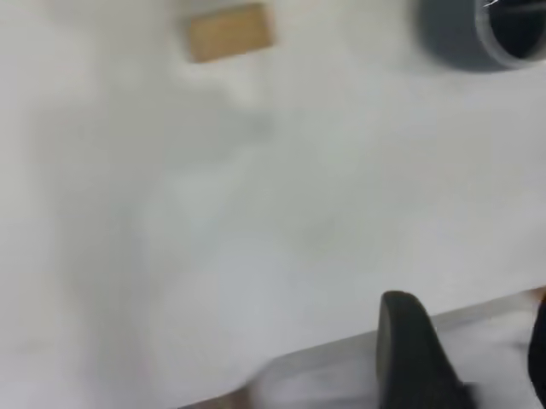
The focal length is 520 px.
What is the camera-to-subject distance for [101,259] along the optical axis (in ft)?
1.395

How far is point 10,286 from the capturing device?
417 millimetres

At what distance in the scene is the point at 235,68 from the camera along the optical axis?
1.319 feet

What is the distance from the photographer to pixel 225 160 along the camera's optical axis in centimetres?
42.2

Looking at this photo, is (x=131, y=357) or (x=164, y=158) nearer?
(x=164, y=158)

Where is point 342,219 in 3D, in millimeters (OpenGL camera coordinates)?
(56, -8, -460)

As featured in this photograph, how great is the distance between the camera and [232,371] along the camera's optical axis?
0.481 meters

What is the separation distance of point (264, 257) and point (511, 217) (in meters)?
0.238

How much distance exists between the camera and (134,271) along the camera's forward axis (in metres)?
0.434

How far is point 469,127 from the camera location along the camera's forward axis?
459 millimetres

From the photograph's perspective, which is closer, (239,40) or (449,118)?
(239,40)

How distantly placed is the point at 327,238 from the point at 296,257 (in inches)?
1.27

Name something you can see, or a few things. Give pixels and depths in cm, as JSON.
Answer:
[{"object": "cup", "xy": [461, 38], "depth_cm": 43.3}]

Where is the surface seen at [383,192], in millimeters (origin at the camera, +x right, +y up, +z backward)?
(92, 16, -460)

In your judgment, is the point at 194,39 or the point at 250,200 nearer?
the point at 194,39

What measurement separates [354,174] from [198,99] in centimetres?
14.6

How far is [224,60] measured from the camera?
0.399 meters

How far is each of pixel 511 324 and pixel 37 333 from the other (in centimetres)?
44.1
